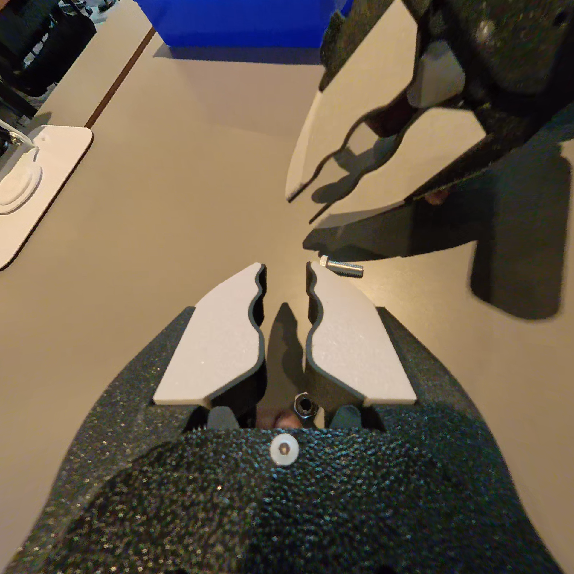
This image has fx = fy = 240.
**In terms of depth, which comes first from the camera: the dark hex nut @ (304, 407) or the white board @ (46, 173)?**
The dark hex nut.

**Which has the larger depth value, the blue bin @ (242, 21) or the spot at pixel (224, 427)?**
The blue bin @ (242, 21).

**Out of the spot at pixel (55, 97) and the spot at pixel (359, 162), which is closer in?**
The spot at pixel (359, 162).

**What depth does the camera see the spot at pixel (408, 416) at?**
About 6.0 cm.

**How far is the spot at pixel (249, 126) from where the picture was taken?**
About 25.6 cm.

